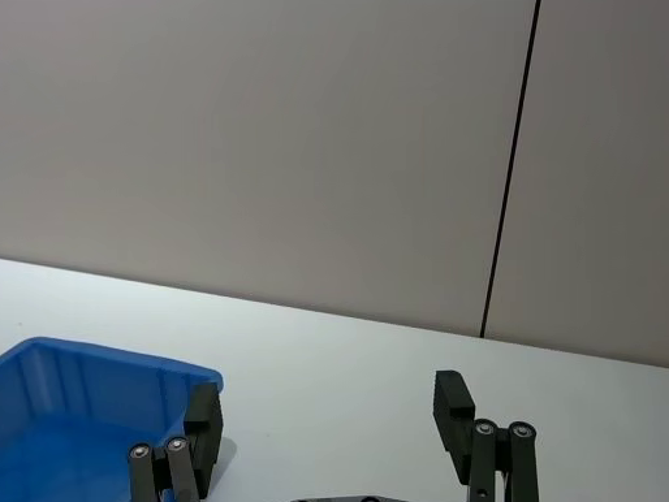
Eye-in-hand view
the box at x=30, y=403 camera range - 40.7 centimetres
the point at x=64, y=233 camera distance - 67.2 centimetres
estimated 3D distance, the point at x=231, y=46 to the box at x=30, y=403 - 39.4 centimetres
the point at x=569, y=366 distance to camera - 52.3 centimetres
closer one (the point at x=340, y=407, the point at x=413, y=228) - The point at x=340, y=407
